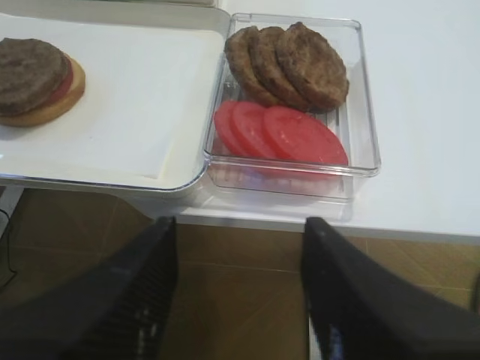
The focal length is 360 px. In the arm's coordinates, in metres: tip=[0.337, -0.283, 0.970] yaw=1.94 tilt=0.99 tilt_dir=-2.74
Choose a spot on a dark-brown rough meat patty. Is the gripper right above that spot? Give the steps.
Dark-brown rough meat patty: at (27, 73)
Spot straight below the gripper: (248, 335)
Offset right in the picture: about -0.197 m
Offset up in the picture: about 0.211 m
Picture right, in the arm's axes = (cos(yaw), sin(yaw)) = (cos(1.94), sin(1.94)) = (-0.361, 0.933)
Picture up, in the arm's axes = (-sin(yaw), cos(yaw)) = (-0.933, -0.361)
Move = offset right * picture right + offset up * picture up = -0.197 * (-0.361, 0.933) + 0.211 * (-0.933, -0.361) = (-0.126, -0.260) m
Goal = tip + move = (0.337, -0.283) + (-0.126, -0.260) = (0.211, -0.543) m
Distance to move = sqrt((-0.126)^2 + (-0.260)^2) = 0.289 m
Lined up (within 0.02 m)? 0.289 >= 0.02, so no
